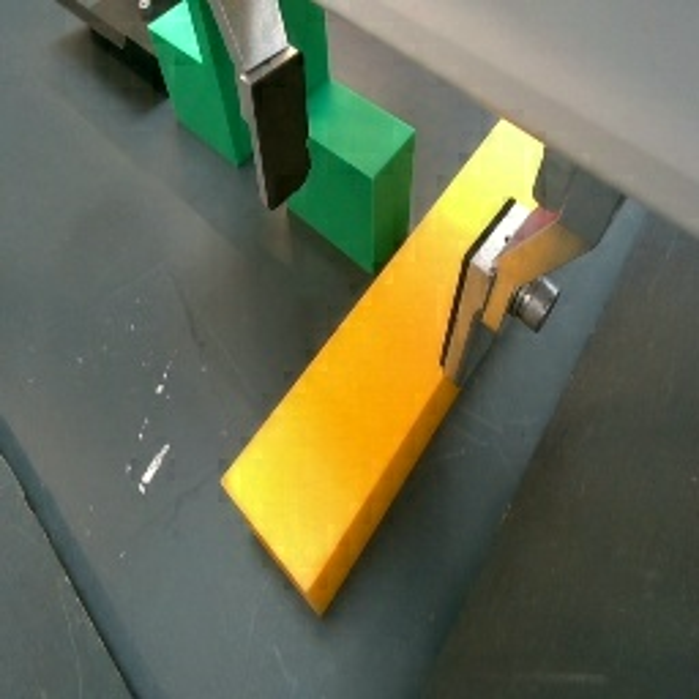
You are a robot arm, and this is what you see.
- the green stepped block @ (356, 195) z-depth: 7.2 in
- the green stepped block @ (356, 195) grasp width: 1.7 in
